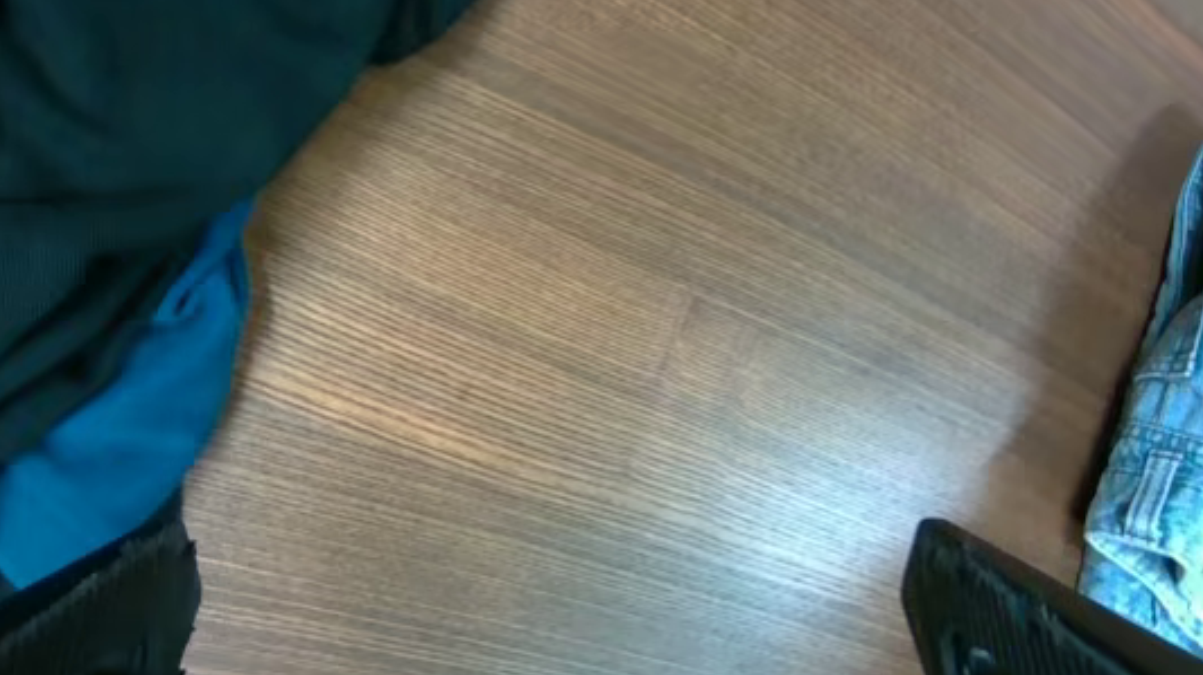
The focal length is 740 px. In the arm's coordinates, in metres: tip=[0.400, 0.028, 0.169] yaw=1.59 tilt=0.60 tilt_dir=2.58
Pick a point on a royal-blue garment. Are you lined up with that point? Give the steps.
Royal-blue garment: at (91, 484)
Spot straight below the gripper: (377, 405)
Gap right in the image: about -0.084 m
Gap up in the image: about -0.016 m
Image right, in the arm's axes = (cos(yaw), sin(yaw)) = (cos(1.59), sin(1.59)) = (-0.019, 1.000)
Image up, in the arm's axes = (-sin(yaw), cos(yaw)) = (-1.000, -0.019)
Move = gap right * image right + gap up * image up = -0.084 * (-0.019, 1.000) + (-0.016) * (-1.000, -0.019) = (0.018, -0.084) m
Goal = tip + move = (0.400, 0.028) + (0.018, -0.084) = (0.418, -0.056) m
Length of the move = sqrt(0.018^2 + (-0.084)^2) = 0.086 m
Lined up (within 0.02 m)? 0.086 >= 0.02, so no
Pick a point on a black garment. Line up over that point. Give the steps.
Black garment: at (107, 41)
Spot straight below the gripper: (377, 405)
Gap right in the image: about -0.076 m
Gap up in the image: about 0.098 m
Image right, in the arm's axes = (cos(yaw), sin(yaw)) = (cos(1.59), sin(1.59)) = (-0.019, 1.000)
Image up, in the arm's axes = (-sin(yaw), cos(yaw)) = (-1.000, -0.019)
Move = gap right * image right + gap up * image up = -0.076 * (-0.019, 1.000) + 0.098 * (-1.000, -0.019) = (-0.097, -0.078) m
Goal = tip + move = (0.400, 0.028) + (-0.097, -0.078) = (0.303, -0.050) m
Length of the move = sqrt((-0.097)^2 + (-0.078)^2) = 0.124 m
Lined up to begin with (within 0.02 m)? 0.124 >= 0.02, so no
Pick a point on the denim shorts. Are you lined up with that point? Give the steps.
Denim shorts: at (1179, 567)
Spot straight below the gripper: (377, 405)
Gap right in the image: about 0.409 m
Gap up in the image: about -0.095 m
Image right, in the arm's axes = (cos(yaw), sin(yaw)) = (cos(1.59), sin(1.59)) = (-0.019, 1.000)
Image up, in the arm's axes = (-sin(yaw), cos(yaw)) = (-1.000, -0.019)
Move = gap right * image right + gap up * image up = 0.409 * (-0.019, 1.000) + (-0.095) * (-1.000, -0.019) = (0.087, 0.411) m
Goal = tip + move = (0.400, 0.028) + (0.087, 0.411) = (0.487, 0.439) m
Length of the move = sqrt(0.087^2 + 0.411^2) = 0.420 m
Lined up (within 0.02 m)? 0.420 >= 0.02, so no
